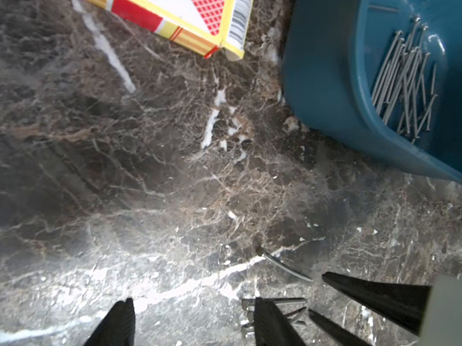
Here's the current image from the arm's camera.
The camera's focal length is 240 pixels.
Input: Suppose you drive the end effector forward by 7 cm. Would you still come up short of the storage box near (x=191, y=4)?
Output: Yes.
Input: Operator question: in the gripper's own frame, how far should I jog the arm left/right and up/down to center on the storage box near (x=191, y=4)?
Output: 0.2 cm left, then 10.6 cm up.
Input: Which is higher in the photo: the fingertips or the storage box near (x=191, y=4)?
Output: The storage box near (x=191, y=4).
